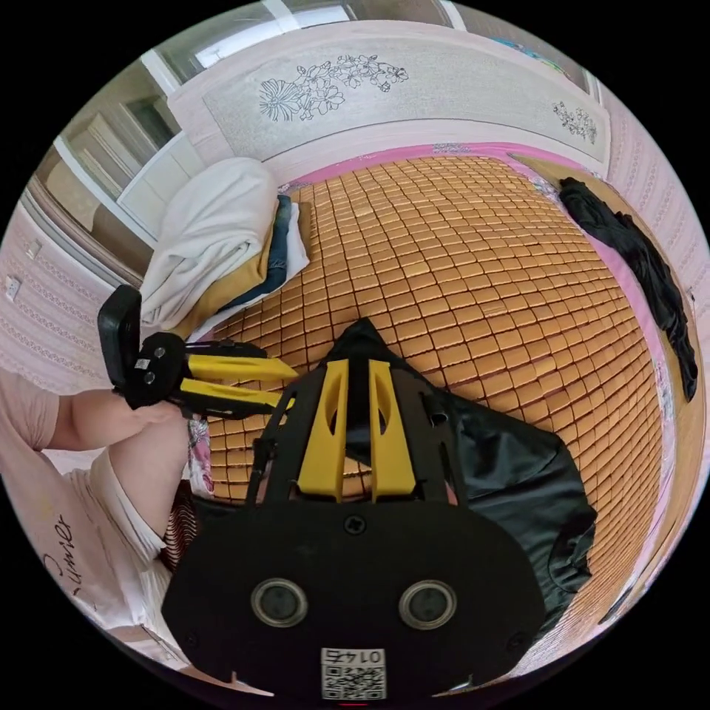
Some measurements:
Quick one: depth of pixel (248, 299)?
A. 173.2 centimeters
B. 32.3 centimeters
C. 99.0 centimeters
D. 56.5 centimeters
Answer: B
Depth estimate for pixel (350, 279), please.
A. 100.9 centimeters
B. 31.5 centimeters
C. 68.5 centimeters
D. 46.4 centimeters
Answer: B
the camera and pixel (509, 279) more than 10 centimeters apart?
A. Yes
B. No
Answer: A
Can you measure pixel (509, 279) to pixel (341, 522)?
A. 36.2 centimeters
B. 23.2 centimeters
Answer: A
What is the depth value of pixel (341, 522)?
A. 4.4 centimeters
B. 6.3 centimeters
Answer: A
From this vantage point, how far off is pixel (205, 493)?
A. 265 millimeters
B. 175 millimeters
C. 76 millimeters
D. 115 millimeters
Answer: A
